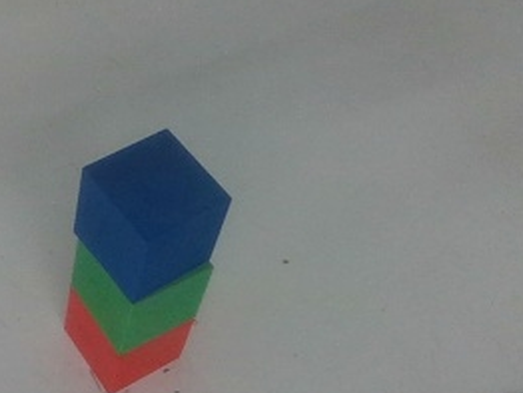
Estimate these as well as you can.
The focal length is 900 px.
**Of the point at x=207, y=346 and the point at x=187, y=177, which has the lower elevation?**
The point at x=207, y=346

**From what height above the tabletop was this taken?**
About 46.2 centimeters

